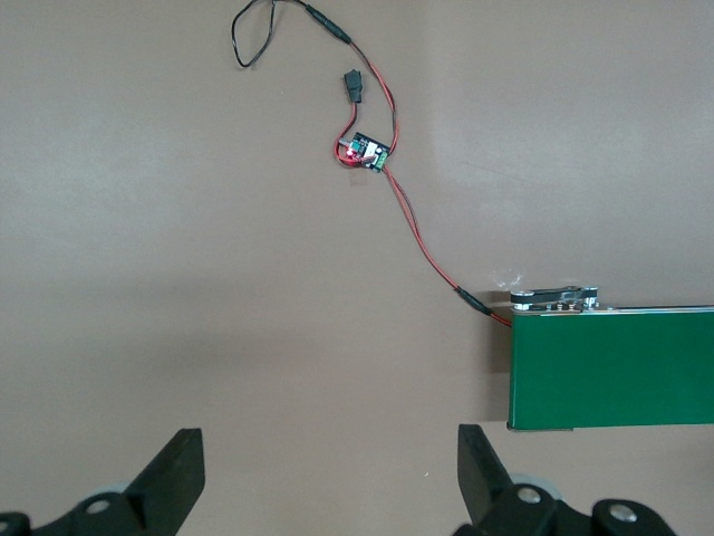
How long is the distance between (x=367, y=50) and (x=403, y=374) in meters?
0.432

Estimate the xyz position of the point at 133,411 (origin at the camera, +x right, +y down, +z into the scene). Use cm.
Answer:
(-32.0, 19.5, 60.4)

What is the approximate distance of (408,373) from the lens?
60.7cm

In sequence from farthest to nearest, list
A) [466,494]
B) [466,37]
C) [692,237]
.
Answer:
[692,237] > [466,37] > [466,494]

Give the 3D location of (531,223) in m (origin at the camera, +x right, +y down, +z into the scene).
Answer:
(0.231, -0.066, 0.582)

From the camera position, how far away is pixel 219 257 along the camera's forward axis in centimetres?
57.9

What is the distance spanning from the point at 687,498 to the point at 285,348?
0.638 meters

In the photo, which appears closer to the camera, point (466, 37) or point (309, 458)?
point (466, 37)

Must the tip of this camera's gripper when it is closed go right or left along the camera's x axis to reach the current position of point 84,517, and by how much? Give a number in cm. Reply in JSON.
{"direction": "left", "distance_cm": 5.3}

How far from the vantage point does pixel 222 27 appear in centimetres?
53.8

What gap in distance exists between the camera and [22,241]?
0.568 m

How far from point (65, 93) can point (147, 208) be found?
173 mm

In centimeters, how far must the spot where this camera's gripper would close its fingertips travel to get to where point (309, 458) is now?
50.4

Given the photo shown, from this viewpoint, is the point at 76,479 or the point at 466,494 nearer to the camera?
the point at 466,494

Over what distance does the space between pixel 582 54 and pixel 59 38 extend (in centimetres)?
66.3

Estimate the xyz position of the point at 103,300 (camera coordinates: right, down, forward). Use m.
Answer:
(-0.349, 0.038, 0.582)

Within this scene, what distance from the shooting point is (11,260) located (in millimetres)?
571

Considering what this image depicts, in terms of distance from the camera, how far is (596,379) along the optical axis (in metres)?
0.539

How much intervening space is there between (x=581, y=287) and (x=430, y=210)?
0.223 m

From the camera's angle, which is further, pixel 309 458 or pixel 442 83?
pixel 309 458

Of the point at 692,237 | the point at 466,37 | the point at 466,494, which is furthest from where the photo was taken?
the point at 692,237

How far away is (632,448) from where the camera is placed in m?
0.630

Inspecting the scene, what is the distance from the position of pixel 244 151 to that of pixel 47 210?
27.3 cm

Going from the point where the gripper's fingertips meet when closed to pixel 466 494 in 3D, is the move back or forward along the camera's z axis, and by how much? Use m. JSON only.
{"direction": "back", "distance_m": 0.029}

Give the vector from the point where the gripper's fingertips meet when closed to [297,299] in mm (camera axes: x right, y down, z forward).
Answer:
(-76, -26, 425)

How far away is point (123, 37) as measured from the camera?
0.537 m

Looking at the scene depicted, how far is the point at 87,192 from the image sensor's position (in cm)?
56.2
